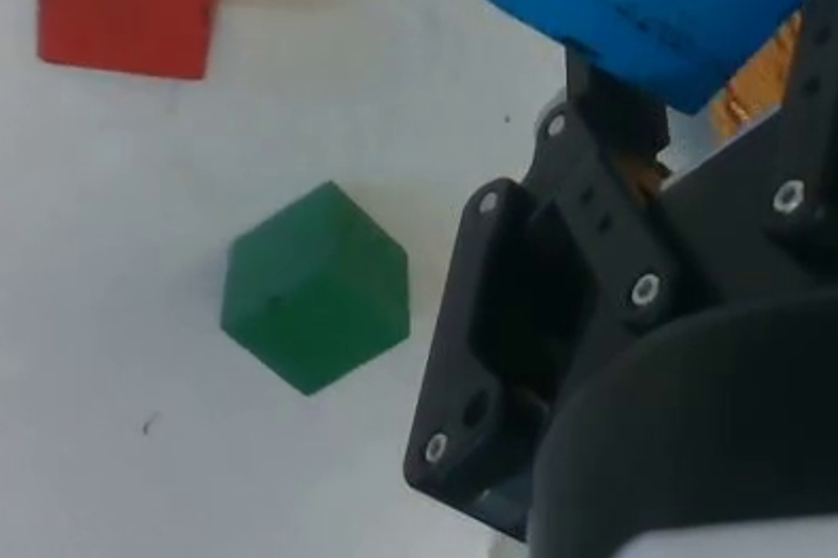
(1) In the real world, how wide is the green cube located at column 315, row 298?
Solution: 72 mm
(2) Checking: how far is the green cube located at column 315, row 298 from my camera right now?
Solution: 464 mm
